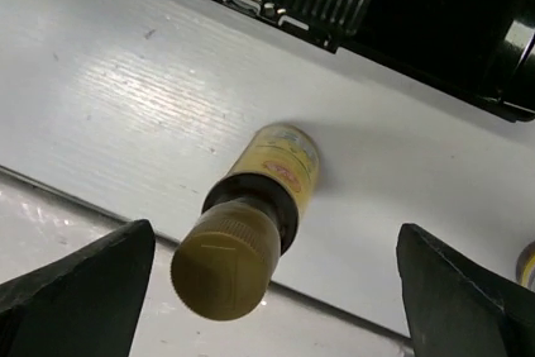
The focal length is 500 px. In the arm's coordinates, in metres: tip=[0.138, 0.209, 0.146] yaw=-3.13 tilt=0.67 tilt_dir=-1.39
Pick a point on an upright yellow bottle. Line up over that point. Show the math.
Upright yellow bottle: at (273, 171)
Where the gripper would land: (279, 223)
Gap right in the picture ≈ -0.008 m
Gap up in the picture ≈ 0.009 m
Picture right, in the arm's axes = (cos(yaw), sin(yaw)) = (cos(-3.13), sin(-3.13)) = (-1.000, -0.012)
Picture up, in the arm's axes = (-sin(yaw), cos(yaw)) = (0.012, -1.000)
Move = gap right × picture right + gap up × picture up = -0.008 × (-1.000, -0.012) + 0.009 × (0.012, -1.000) = (0.008, -0.009) m
New position = tip + move = (0.138, 0.209) + (0.008, -0.009) = (0.146, 0.200) m
Distance to move = √(0.008² + (-0.009)²) = 0.012 m
Already lined up (within 0.02 m)? 0.012 < 0.02, so yes
